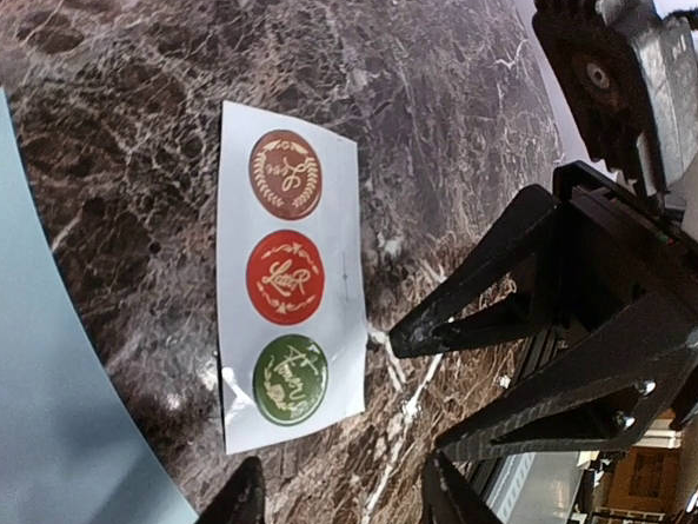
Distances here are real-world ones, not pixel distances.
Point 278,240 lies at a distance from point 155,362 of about 0.06 m.
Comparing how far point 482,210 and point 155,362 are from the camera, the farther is point 482,210.
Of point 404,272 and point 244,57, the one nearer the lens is point 244,57.
